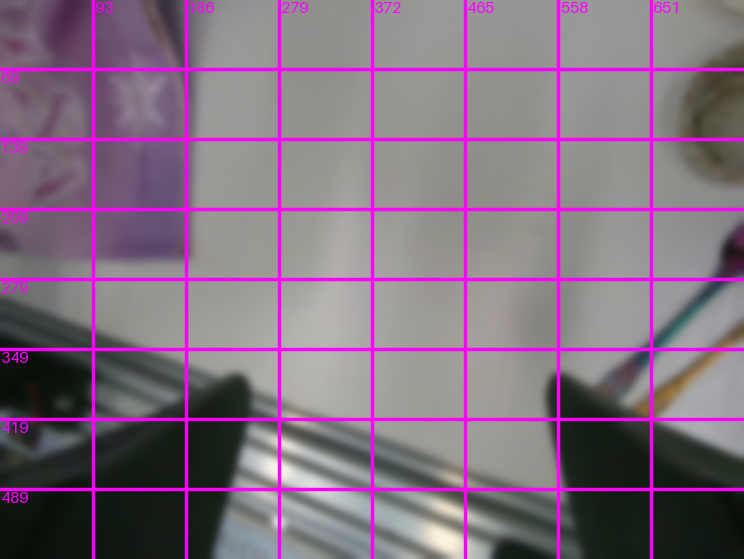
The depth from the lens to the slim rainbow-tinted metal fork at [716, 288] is 0.291 m.
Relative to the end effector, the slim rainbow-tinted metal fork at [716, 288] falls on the right.
